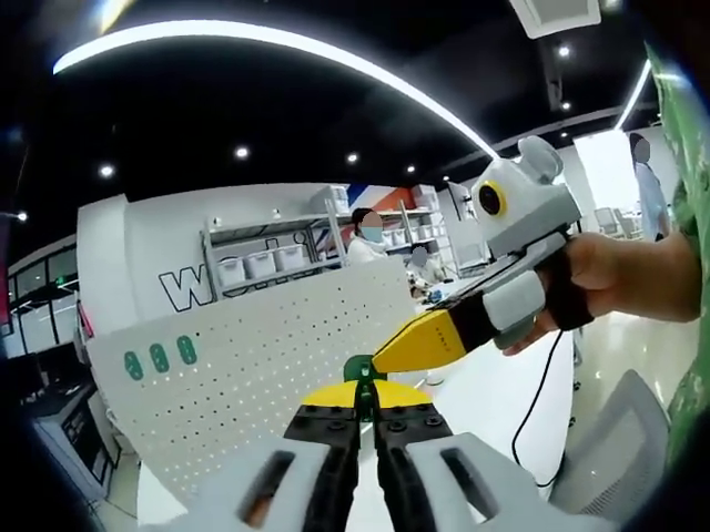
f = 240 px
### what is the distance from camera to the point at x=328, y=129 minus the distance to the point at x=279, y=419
The gap is 2.36m.

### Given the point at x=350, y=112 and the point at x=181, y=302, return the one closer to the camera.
Looks like the point at x=181, y=302.

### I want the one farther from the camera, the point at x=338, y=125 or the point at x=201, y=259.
The point at x=338, y=125, it's more distant.

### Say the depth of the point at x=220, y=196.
The point at x=220, y=196 sits about 2.48m away.

